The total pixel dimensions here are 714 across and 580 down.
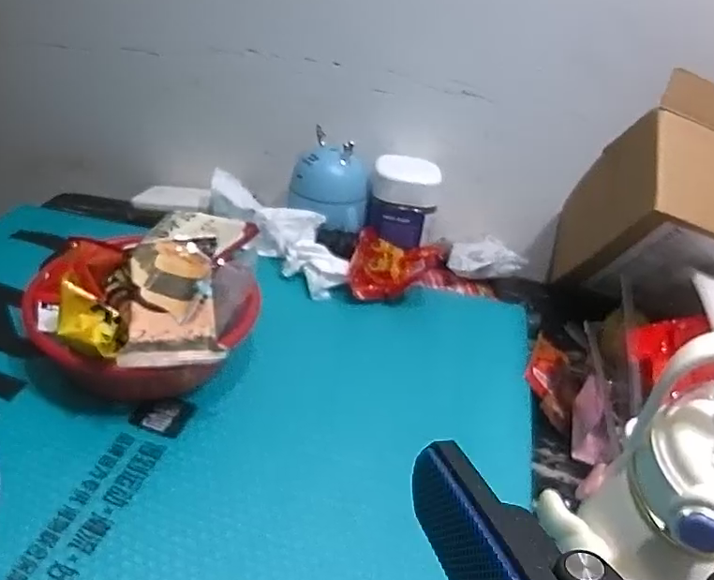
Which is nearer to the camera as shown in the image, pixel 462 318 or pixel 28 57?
pixel 462 318

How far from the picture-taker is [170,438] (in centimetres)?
36.4

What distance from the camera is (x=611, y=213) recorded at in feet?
1.475

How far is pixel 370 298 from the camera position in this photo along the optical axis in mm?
532

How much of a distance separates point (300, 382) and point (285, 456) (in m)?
0.074

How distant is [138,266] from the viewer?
364 mm

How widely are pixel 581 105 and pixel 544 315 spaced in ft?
0.709

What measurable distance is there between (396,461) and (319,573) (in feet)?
0.332

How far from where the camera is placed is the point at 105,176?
2.223ft

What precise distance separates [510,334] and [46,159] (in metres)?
0.615

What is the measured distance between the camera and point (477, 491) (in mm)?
99

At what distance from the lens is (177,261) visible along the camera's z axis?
0.373 metres

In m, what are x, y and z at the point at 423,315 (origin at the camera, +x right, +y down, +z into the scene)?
(0.061, 0.023, 0.525)

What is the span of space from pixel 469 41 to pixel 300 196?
238 mm

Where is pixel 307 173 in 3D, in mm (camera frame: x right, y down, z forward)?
(-47, -115, 567)

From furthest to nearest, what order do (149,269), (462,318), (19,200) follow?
(19,200) > (462,318) > (149,269)

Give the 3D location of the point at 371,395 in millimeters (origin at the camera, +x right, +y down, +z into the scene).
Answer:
(12, 78, 428)

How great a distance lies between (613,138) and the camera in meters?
0.560

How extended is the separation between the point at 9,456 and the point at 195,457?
12.6 centimetres

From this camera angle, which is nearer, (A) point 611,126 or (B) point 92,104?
(A) point 611,126

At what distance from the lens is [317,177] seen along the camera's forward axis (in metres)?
0.563

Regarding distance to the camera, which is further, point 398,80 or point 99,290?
point 398,80

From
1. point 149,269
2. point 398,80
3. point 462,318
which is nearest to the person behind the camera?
point 149,269
